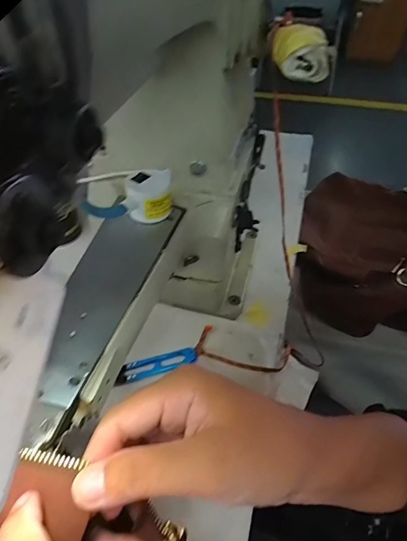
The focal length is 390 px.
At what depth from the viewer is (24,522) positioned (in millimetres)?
155

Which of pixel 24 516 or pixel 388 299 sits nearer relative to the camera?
pixel 24 516

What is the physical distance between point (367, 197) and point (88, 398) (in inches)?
28.94

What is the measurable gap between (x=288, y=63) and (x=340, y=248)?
0.511 metres

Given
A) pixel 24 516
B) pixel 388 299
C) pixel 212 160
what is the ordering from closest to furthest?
pixel 24 516
pixel 212 160
pixel 388 299

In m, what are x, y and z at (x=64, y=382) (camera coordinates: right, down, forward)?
(-0.081, 0.065, 0.225)

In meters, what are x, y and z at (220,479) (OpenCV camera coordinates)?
(0.008, 0.097, 0.177)

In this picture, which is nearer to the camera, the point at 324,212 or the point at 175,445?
the point at 175,445

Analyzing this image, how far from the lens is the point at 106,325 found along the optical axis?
25.8 cm

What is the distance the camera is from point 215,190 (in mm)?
351

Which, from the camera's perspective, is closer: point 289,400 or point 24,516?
point 24,516

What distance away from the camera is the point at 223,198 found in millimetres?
355

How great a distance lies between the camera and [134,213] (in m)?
0.329

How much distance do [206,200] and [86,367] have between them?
0.623 ft

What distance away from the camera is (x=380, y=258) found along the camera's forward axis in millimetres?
704

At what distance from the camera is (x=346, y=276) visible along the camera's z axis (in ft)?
2.159

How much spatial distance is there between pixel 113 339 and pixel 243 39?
0.241 m

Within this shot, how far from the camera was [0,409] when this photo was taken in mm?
95

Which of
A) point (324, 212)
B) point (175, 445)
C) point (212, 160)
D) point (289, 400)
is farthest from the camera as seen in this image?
point (324, 212)

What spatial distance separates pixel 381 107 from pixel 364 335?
2.384 m

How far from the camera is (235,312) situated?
0.452 metres

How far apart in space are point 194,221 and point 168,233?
0.118 ft

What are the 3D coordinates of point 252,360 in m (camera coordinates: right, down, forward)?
(0.049, 0.092, 0.389)
